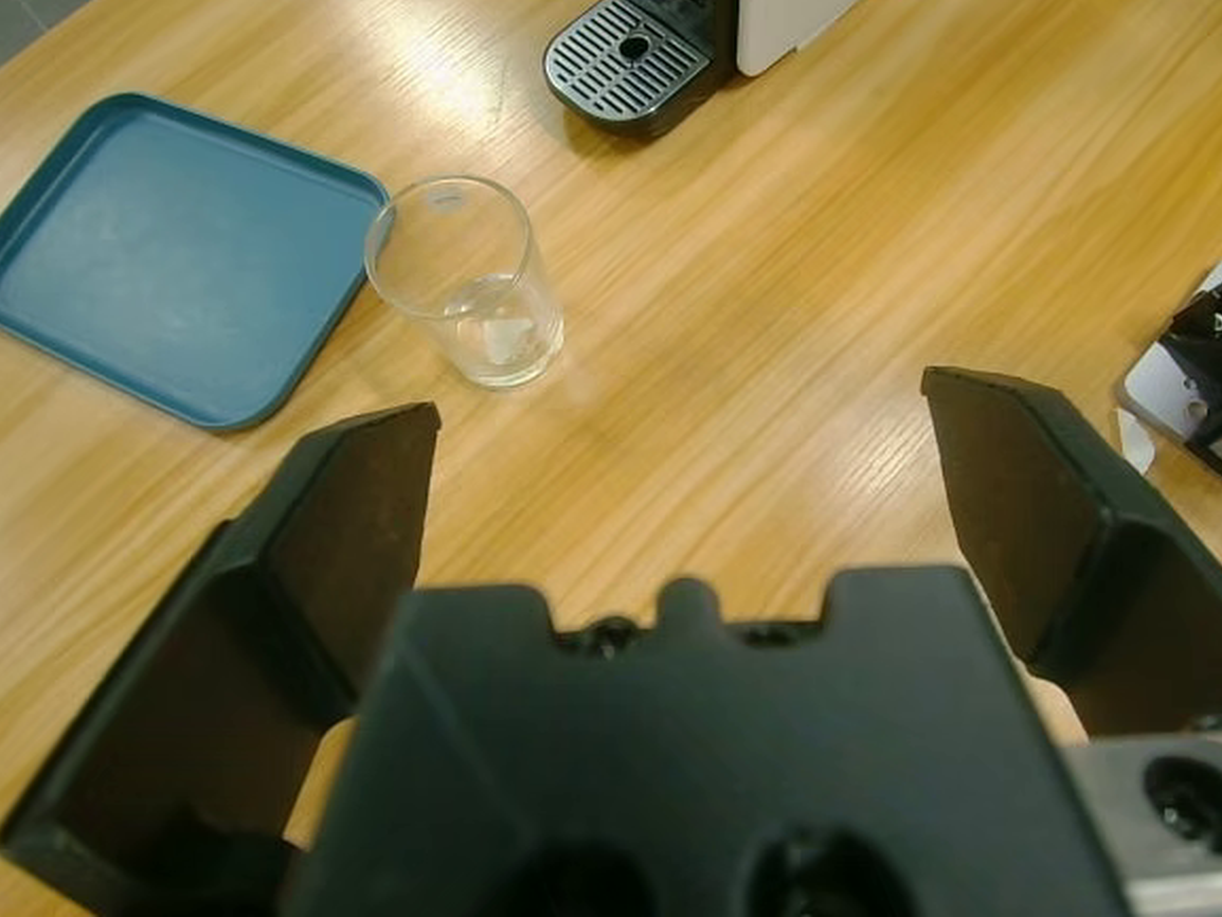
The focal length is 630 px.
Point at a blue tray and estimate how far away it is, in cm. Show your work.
Pixel: (178, 250)
Edges: (110, 383), (238, 127)
Span in pixels = √((238 - 110)² + (383 - 127)²) = 286 px
True span ≈ 17.3 cm
Depth = focal length × true span / span in pixels = 630 × 17.3 / 286 = 38.1 cm
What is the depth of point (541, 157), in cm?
38.1
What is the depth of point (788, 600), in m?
0.30
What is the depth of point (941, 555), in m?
0.31
